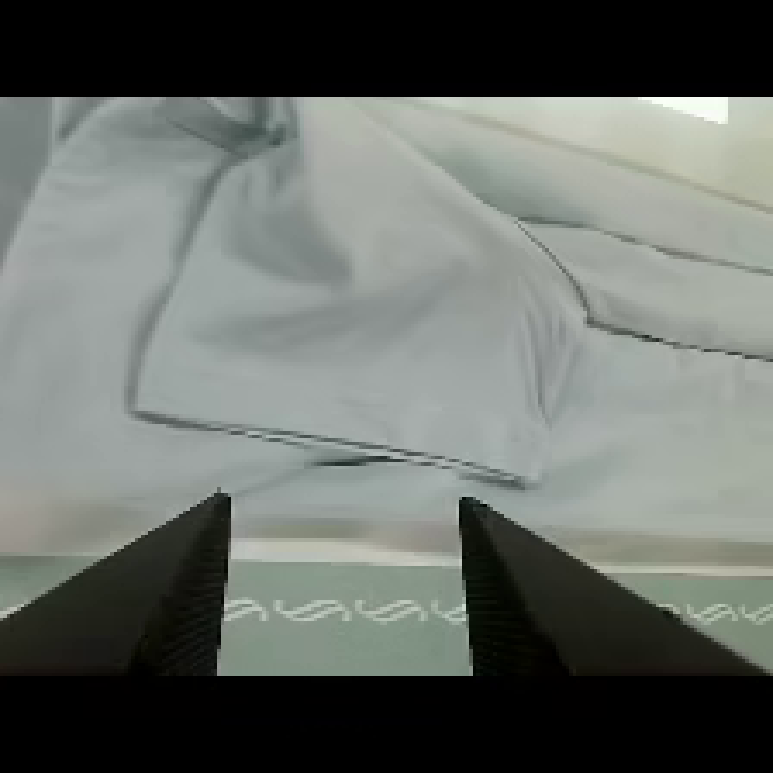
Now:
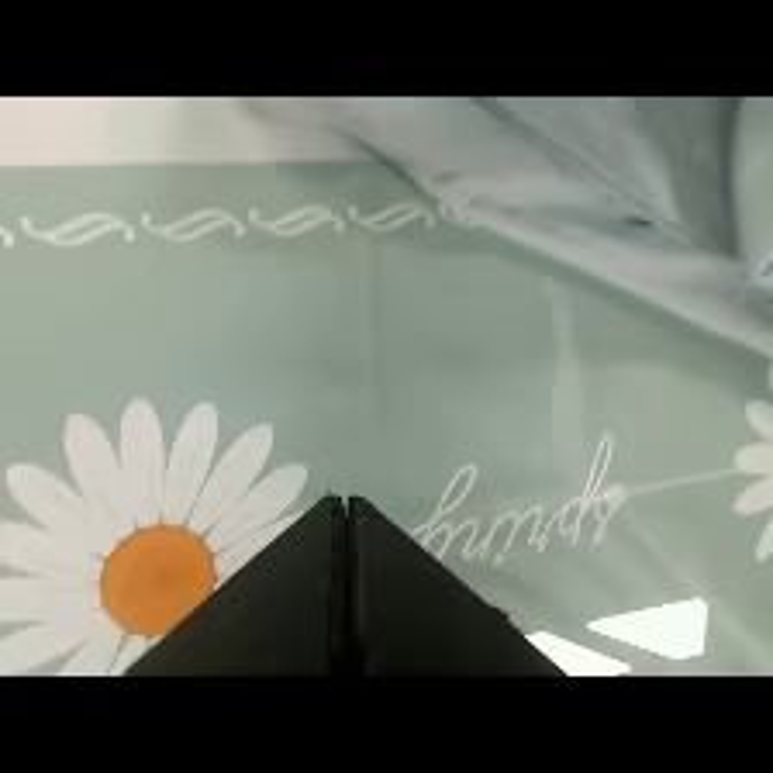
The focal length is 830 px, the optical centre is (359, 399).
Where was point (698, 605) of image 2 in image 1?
out of view
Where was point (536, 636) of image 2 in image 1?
out of view
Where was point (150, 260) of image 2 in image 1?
[281, 637]
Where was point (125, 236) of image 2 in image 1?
[266, 617]
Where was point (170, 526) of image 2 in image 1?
out of view
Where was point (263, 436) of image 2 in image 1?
out of view
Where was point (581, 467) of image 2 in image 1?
out of view
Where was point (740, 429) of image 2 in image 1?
out of view
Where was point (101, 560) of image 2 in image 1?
out of view
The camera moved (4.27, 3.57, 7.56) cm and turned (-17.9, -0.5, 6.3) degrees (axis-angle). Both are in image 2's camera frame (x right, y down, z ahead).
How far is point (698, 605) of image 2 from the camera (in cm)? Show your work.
In image 1: out of view, so can't triangulate
Estimated depth: about 37.6 cm
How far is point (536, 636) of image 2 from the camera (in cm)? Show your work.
In image 1: out of view, so can't triangulate
Estimated depth: about 34.2 cm
